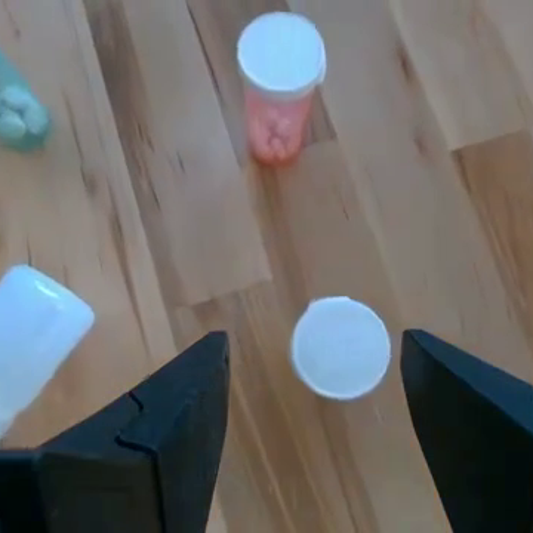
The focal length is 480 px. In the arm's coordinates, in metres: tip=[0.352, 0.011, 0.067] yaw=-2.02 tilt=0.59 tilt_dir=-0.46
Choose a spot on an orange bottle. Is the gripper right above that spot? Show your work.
Orange bottle: at (283, 57)
Going straight down, the gripper lands at: (318, 354)
Gap right in the picture ≈ -0.009 m
Gap up in the picture ≈ 0.088 m
Picture right, in the arm's axes = (cos(yaw), sin(yaw)) = (cos(-2.02), sin(-2.02)) = (-0.434, -0.901)
Picture up, in the arm's axes = (-sin(yaw), cos(yaw)) = (0.901, -0.434)
Move = gap right · picture right + gap up · picture up = -0.009 · (-0.434, -0.901) + 0.088 · (0.901, -0.434) = (0.083, -0.030) m
New position = tip + move = (0.352, 0.011) + (0.083, -0.030) = (0.435, -0.019) m
Length of the move = √(0.083² + (-0.030)²) = 0.088 m
Lined up (within 0.02 m)? 0.088 ≥ 0.02, so no
